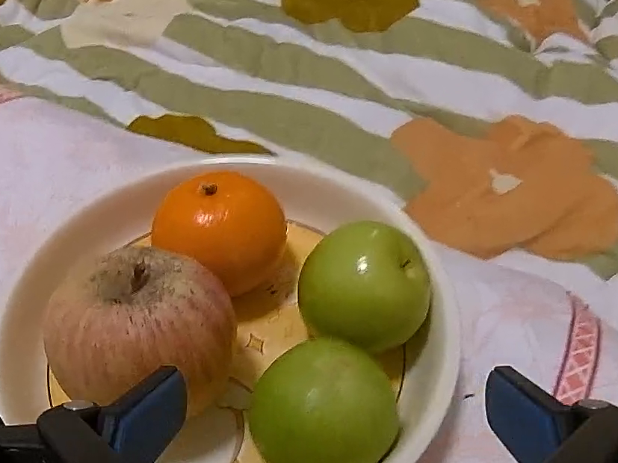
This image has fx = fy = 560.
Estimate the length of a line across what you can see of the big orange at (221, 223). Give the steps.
Physical size ≈ 5.9 cm
Edge pixels: (170, 190), (278, 260)
Size in pixels = √((278 − 170)² + (260 − 190)²) = 129 px
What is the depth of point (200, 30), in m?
0.809
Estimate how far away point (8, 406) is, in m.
0.186
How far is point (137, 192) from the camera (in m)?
0.277
